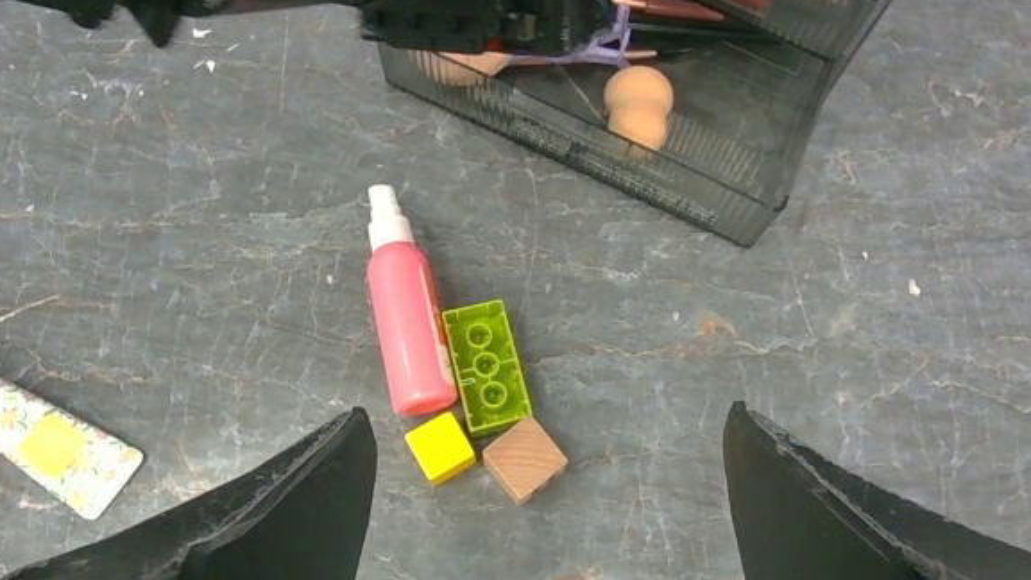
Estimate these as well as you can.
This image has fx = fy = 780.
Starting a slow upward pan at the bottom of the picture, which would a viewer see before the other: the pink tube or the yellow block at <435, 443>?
The yellow block.
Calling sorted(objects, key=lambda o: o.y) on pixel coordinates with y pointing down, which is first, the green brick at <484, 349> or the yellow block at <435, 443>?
The green brick.
